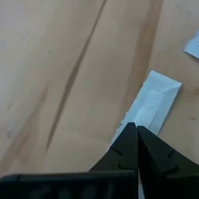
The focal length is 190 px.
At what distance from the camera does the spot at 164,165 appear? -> I'd say 62 millimetres.
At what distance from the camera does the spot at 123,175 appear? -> I'd say 37 millimetres.
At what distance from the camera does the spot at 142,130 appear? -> I'd say 95 millimetres.
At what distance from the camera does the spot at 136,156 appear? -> I'd say 70 millimetres.
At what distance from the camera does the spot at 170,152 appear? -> I'd say 71 millimetres.
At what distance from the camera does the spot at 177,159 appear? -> I'd say 65 millimetres.
